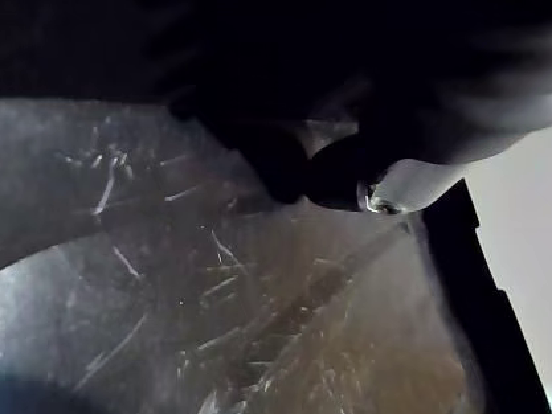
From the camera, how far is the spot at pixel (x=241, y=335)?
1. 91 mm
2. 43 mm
1
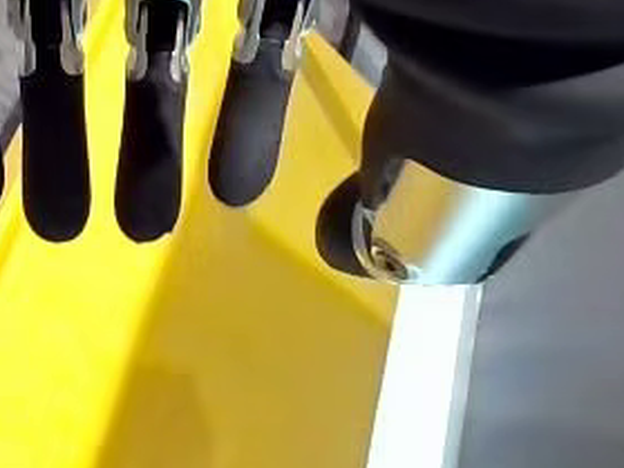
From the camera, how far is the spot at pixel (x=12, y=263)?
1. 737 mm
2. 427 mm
2
